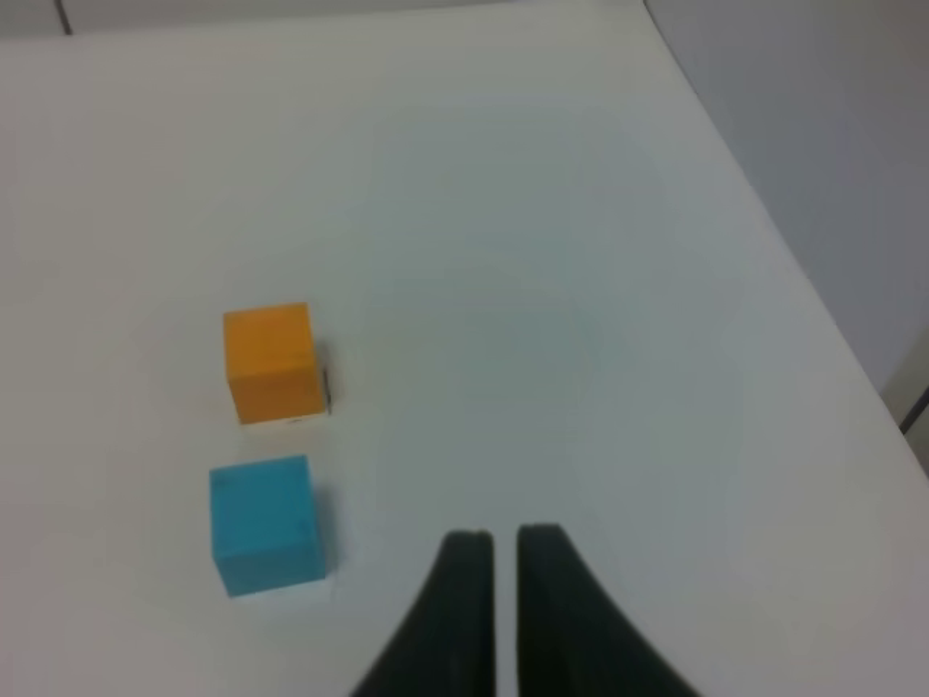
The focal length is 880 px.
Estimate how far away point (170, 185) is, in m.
0.549
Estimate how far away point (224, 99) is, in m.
0.608
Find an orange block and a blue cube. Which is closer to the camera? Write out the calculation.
Orange block: pixel (272, 371), depth ≈ 41.0 cm
Blue cube: pixel (263, 511), depth ≈ 36.5 cm
Comparison: 36.5 < 41.0
Closer to the camera: blue cube
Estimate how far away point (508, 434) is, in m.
0.440
